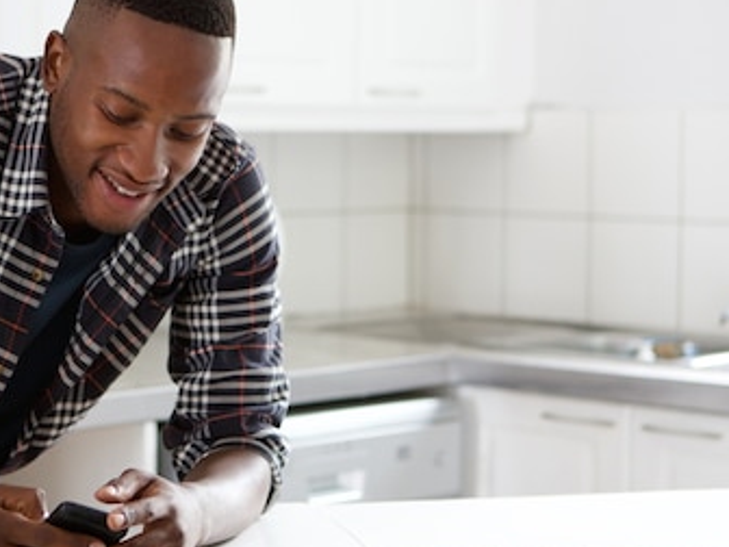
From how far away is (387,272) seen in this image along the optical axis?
4.28 meters

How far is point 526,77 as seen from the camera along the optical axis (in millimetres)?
4032

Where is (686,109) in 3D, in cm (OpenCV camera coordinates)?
(66, -34, 380)

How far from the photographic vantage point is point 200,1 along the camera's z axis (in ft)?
4.92

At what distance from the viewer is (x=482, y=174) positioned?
4.18 metres

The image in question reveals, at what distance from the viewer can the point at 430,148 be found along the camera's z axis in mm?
4294

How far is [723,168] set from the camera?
3745 millimetres

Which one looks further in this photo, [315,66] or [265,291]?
[315,66]

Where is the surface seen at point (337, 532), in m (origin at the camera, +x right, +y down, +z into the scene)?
(-0.02, 0.21, 1.52)

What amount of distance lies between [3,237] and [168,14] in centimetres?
30

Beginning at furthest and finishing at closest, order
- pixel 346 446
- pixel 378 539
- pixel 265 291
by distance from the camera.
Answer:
pixel 346 446, pixel 265 291, pixel 378 539

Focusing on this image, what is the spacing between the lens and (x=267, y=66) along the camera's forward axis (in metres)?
3.48

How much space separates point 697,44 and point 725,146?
22 centimetres

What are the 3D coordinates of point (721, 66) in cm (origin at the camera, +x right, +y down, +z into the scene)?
(72, -42, 374)

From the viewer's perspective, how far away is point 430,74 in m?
3.81

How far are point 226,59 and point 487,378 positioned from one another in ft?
6.56

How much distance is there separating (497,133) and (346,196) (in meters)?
0.37

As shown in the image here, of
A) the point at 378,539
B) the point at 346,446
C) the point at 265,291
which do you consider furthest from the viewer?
the point at 346,446

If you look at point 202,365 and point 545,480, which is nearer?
point 202,365

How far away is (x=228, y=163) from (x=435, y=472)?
1.77m

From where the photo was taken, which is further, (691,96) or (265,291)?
(691,96)

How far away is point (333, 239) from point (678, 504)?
8.27 feet

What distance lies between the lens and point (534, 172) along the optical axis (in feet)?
13.4
